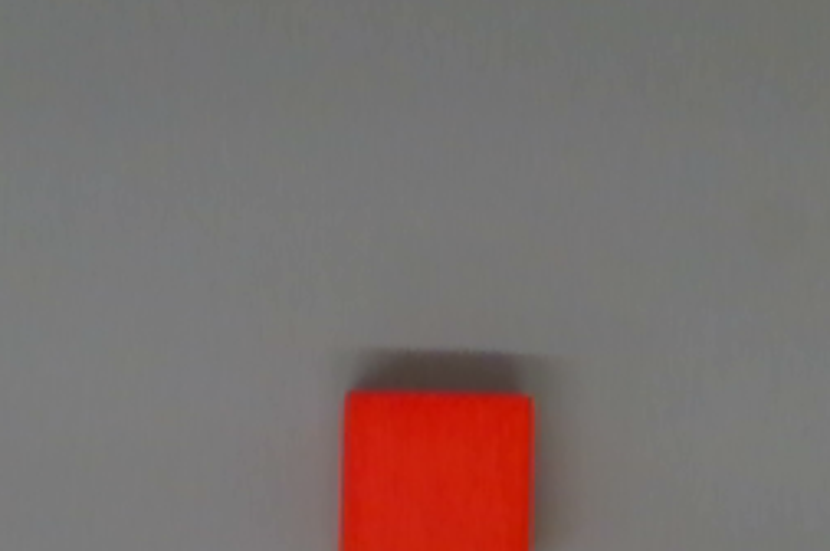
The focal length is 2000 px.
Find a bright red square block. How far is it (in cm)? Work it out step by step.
Location: (434, 457)
Opposite edges: (342, 483), (529, 488)
Size in the image = √((529 - 342)² + (488 - 483)²) = 187 px
True size ≈ 4.4 cm
Distance = focal length × true size / size in the image = 2000 × 4.4 / 187 = 47.1 cm
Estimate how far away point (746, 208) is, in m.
0.482
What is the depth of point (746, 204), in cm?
48.1
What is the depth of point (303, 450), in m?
0.485
